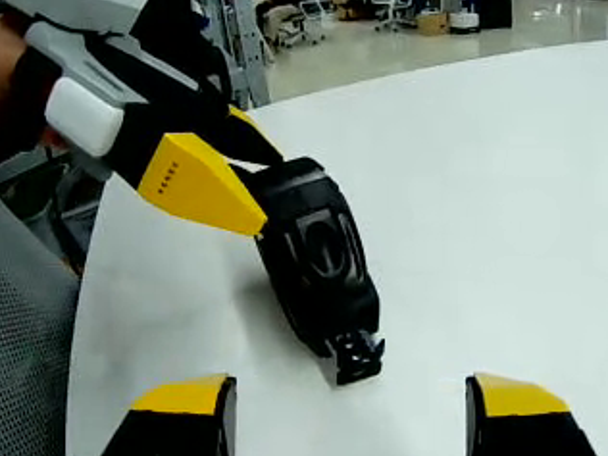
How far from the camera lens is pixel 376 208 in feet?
0.967

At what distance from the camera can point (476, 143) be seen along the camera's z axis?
0.352 m

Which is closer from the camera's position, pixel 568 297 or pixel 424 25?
pixel 568 297

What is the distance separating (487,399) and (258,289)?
0.174 meters

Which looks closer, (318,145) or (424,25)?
(318,145)

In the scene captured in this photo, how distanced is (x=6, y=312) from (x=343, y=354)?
227mm

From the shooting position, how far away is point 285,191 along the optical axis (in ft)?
0.561

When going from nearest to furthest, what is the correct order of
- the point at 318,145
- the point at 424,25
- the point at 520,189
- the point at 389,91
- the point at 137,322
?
the point at 137,322 < the point at 520,189 < the point at 318,145 < the point at 389,91 < the point at 424,25

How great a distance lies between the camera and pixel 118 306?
25.4 centimetres

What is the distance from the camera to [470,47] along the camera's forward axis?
329.9 cm

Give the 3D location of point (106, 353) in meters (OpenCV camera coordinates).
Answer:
(-0.120, 0.077, 0.219)

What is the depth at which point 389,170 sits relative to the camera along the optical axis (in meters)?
0.337

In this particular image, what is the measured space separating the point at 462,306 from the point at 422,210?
0.315 ft

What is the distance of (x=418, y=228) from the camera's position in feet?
0.878

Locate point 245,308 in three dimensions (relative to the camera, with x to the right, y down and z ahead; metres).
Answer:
(-0.035, 0.048, 0.236)

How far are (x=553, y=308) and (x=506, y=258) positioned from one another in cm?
4.8

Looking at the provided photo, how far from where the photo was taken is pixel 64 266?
1.033 ft

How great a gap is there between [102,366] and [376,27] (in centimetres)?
510.4

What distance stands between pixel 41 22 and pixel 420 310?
235 millimetres

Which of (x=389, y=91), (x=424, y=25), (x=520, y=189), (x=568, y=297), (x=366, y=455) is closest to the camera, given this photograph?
(x=366, y=455)

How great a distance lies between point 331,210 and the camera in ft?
0.567

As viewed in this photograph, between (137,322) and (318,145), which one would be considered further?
(318,145)

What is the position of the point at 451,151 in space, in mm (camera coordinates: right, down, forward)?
(133, -69, 348)
